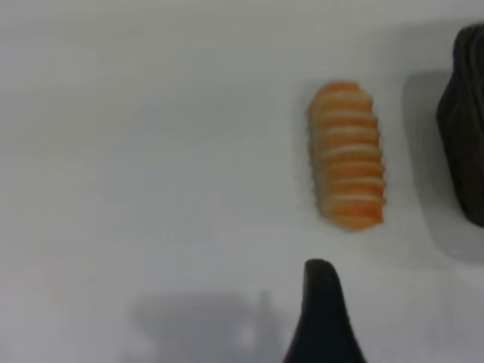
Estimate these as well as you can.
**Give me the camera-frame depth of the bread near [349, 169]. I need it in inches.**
16.5 in

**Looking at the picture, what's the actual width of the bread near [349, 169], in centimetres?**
6.4 cm

